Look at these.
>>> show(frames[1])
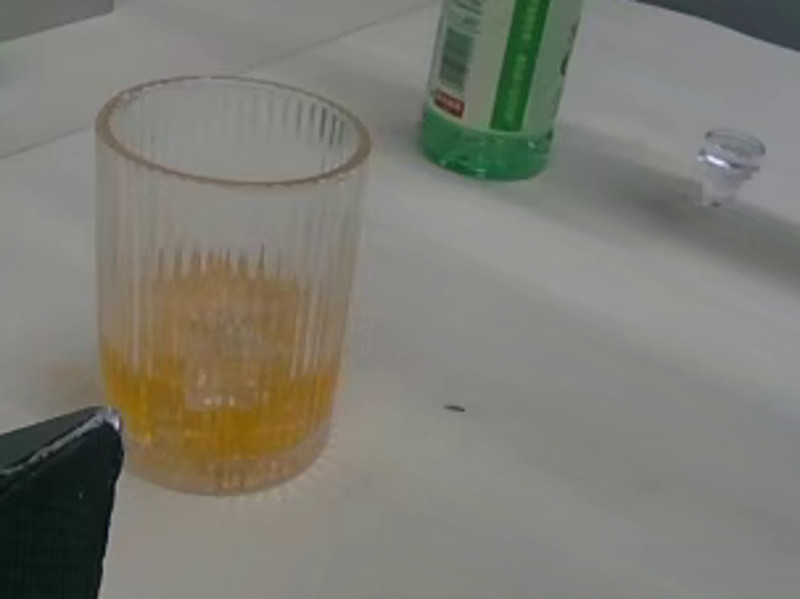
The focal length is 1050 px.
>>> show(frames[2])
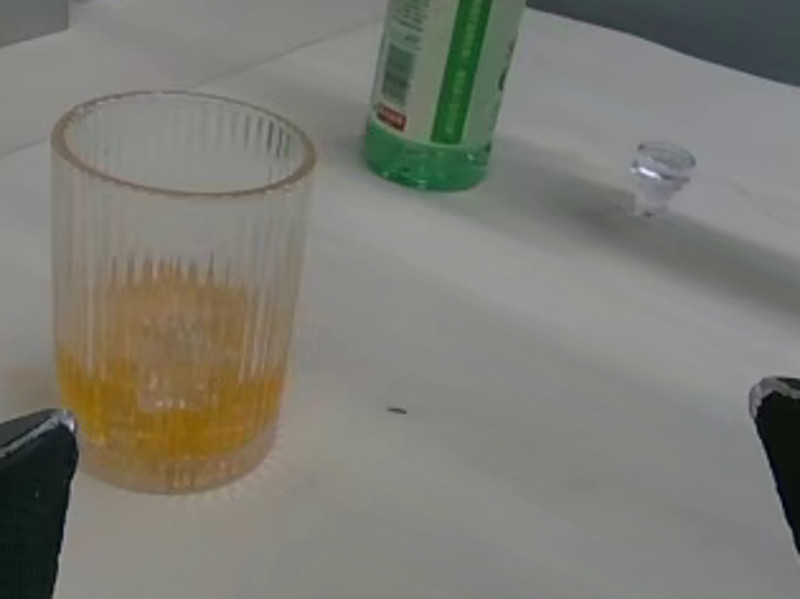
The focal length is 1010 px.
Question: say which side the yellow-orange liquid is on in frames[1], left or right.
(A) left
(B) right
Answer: A

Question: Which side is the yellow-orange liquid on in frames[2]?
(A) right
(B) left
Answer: B

